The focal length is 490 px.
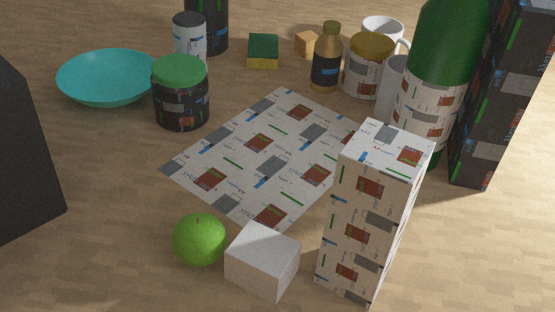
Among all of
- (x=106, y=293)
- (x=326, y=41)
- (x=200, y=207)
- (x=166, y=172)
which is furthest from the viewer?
(x=326, y=41)

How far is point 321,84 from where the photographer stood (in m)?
0.866

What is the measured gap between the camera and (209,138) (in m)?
0.763

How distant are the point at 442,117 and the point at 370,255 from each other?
26.2 centimetres

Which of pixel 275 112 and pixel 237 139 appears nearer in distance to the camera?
pixel 237 139

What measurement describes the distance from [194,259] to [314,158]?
27.0 cm

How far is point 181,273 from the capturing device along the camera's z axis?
1.887 feet

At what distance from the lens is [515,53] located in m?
0.573

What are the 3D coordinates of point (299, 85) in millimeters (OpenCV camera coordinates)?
(40, -130, 895)

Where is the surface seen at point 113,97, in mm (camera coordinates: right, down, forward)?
(-277, -99, 822)

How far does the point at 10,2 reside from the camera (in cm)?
106.7

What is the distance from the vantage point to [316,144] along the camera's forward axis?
2.525 feet

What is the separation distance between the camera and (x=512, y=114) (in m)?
0.624

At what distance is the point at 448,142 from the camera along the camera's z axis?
78.4cm

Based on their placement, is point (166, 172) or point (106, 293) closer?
point (106, 293)

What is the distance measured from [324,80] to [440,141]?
0.809 feet

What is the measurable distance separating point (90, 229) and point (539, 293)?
0.558 m
